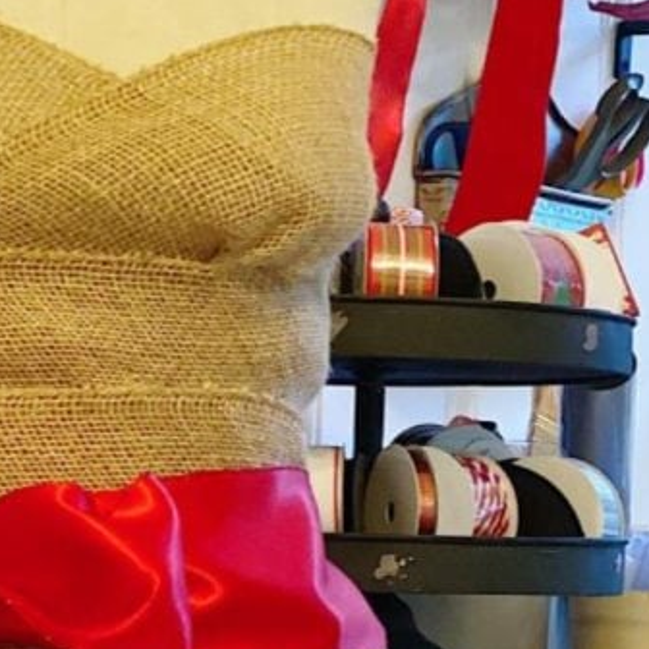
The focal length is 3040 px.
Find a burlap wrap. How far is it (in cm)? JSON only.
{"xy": [12, 248], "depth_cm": 120.5}
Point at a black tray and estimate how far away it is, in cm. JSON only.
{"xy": [476, 344], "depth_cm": 162.7}
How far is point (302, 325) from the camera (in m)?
1.268
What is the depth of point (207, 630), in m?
1.216
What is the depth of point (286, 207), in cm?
122.8
